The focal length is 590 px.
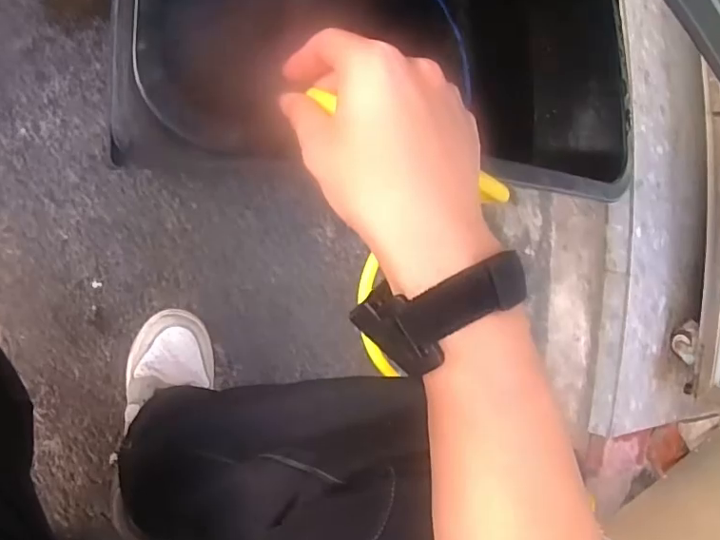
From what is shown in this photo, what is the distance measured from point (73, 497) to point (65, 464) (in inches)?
1.73

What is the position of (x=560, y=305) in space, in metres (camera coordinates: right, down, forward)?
(0.388, 0.058, 1.086)

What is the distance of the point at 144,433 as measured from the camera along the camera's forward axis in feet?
1.699

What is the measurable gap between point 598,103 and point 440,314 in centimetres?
56.4

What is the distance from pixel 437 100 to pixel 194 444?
37.1 cm

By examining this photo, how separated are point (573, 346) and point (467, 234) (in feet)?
3.156

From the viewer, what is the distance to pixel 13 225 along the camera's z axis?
55.1 centimetres

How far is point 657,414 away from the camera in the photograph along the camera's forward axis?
1.259 m

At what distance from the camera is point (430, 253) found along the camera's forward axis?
0.239 meters

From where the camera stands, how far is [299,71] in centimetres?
30.1

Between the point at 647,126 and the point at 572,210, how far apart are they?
0.942ft

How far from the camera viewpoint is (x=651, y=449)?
130.0 centimetres

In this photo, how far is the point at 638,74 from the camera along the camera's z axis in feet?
3.648

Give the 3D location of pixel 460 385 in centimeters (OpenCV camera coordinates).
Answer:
(4.3, 4.8, 24.3)

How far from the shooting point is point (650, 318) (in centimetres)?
117.8

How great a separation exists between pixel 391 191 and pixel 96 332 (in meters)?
0.481

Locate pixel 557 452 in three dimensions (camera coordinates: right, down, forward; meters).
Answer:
(0.090, 0.078, 0.242)

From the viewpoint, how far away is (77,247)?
1.942 feet
